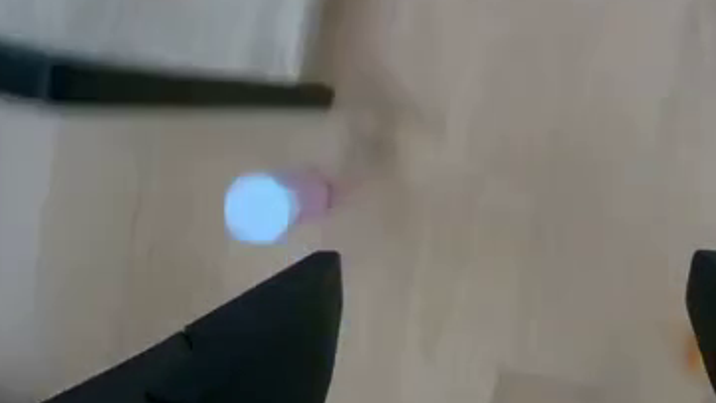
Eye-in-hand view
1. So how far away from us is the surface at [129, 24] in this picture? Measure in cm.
From the viewpoint of this photo, the surface at [129, 24] is 27.3 centimetres away.
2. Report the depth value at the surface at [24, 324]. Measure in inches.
The camera sees the surface at [24, 324] at a depth of 13.9 inches.
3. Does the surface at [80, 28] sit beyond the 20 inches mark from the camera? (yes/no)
No.
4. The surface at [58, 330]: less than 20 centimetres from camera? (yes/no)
No.
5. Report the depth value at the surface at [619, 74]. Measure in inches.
The distance between the lens and the surface at [619, 74] is 10.7 inches.
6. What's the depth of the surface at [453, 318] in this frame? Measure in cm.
Looking through the camera, the surface at [453, 318] is about 30.1 centimetres away.
